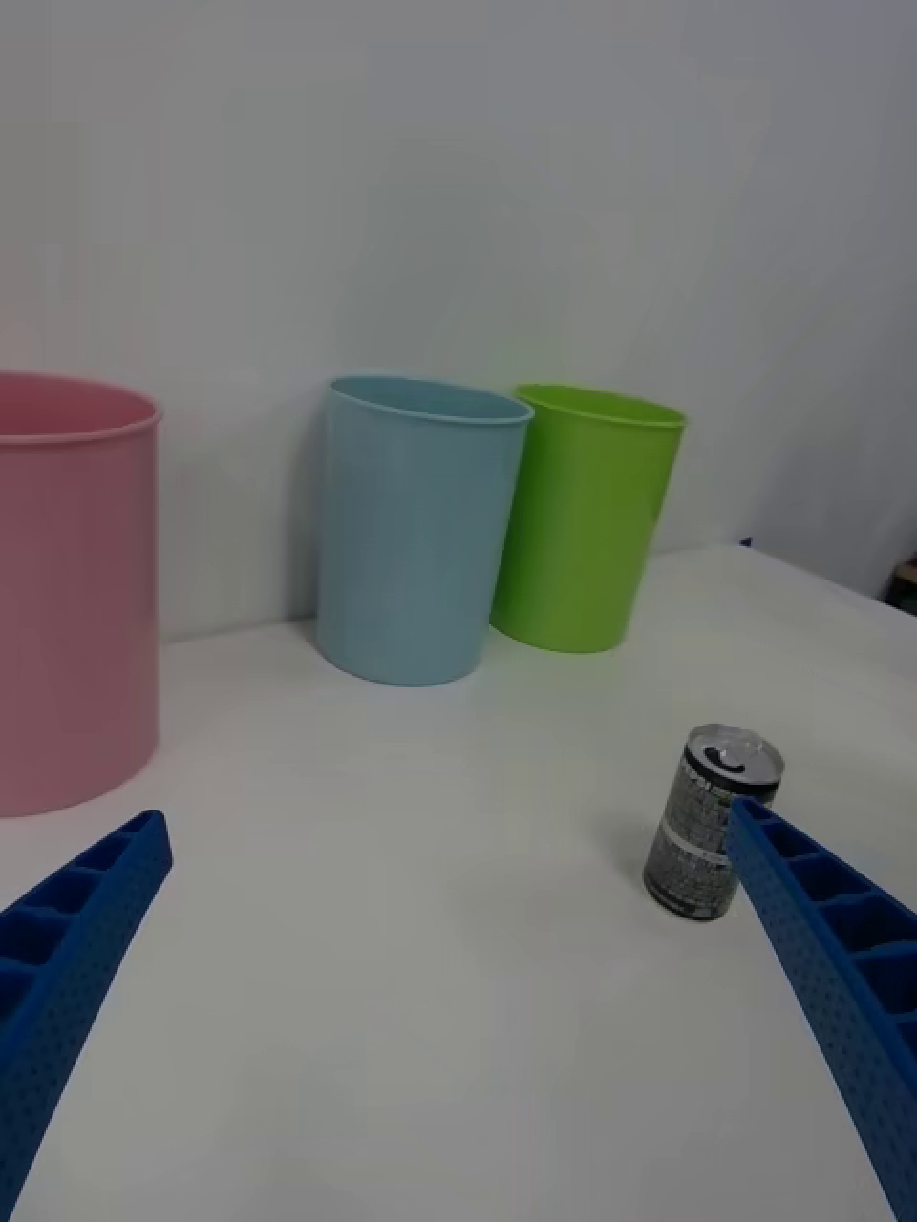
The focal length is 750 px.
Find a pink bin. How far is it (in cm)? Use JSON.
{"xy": [77, 485], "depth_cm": 35.6}
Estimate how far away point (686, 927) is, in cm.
40.4
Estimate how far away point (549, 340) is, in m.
0.699
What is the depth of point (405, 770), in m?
0.492
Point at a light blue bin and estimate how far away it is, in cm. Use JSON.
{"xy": [415, 510], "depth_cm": 51.7}
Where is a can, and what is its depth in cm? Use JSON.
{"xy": [688, 863], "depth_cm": 39.3}
